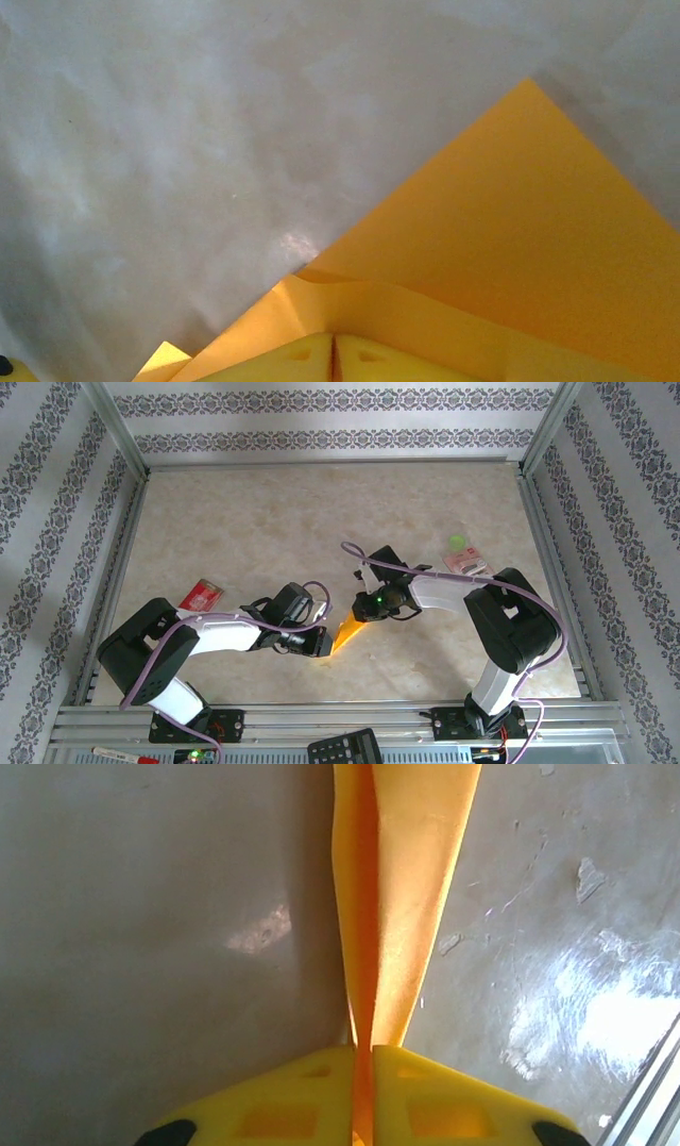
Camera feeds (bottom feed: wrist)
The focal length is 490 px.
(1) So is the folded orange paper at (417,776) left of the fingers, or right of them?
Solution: right
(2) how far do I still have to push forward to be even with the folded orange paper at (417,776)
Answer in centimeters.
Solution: 2.4
